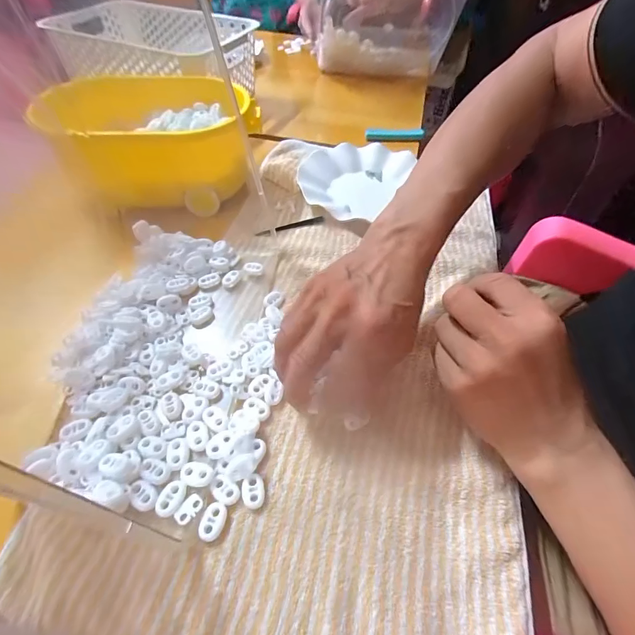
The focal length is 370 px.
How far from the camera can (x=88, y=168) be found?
38.0 centimetres

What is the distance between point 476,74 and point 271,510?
197.5 centimetres

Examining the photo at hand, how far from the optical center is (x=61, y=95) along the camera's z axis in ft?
1.449

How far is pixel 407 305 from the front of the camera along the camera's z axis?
0.249 m

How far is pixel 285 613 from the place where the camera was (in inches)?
8.43

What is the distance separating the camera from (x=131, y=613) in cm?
21.0

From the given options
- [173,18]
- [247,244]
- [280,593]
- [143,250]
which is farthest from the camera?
[173,18]

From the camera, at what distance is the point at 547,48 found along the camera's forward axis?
12.08 inches

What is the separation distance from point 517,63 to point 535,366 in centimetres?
27.7

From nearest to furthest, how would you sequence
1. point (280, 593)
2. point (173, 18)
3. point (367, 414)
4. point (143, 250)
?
1. point (280, 593)
2. point (367, 414)
3. point (143, 250)
4. point (173, 18)

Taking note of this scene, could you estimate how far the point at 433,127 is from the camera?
63.33 inches

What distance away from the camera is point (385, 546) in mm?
238

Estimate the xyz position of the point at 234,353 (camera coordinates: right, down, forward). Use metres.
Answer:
(-0.072, 0.031, 0.317)

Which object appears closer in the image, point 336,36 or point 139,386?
point 139,386

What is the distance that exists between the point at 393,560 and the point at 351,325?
151 millimetres

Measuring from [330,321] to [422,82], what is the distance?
0.832m

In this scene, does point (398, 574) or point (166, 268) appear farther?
point (166, 268)

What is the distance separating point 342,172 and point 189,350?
13.60 inches

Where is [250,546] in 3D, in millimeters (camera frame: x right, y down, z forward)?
(-43, 147, 234)

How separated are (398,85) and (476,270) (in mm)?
625

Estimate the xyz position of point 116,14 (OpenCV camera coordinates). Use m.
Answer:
(-0.362, -0.547, 0.660)

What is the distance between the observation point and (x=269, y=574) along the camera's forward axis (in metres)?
0.226

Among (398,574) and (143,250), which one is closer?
(398,574)
